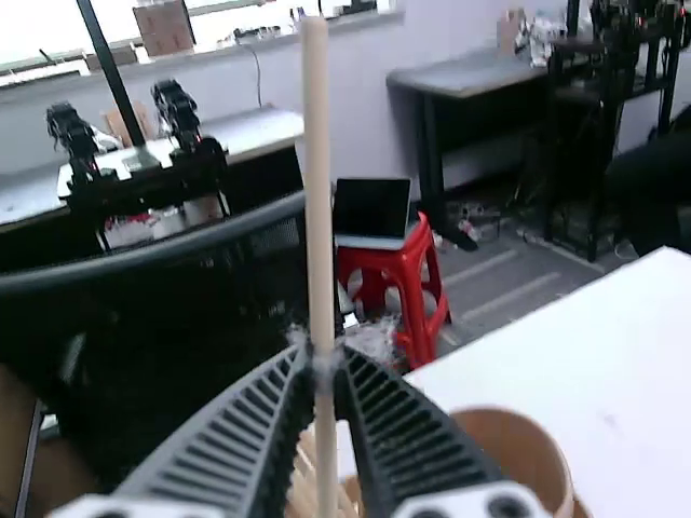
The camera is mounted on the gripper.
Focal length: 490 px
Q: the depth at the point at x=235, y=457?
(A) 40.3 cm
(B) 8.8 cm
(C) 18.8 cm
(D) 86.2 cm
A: B
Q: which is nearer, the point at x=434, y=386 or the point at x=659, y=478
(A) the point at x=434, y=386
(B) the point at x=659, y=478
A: B
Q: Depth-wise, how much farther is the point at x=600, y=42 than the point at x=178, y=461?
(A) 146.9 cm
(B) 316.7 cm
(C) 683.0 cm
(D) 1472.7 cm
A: A
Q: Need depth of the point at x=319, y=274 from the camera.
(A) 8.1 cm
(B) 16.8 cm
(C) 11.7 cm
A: C
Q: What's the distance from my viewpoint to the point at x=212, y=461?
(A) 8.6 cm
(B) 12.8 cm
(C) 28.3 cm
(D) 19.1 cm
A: A
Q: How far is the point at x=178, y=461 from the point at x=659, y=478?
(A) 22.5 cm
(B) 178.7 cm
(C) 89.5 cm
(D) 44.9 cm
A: D
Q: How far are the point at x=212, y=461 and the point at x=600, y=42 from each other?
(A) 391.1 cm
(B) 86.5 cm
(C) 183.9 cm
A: C
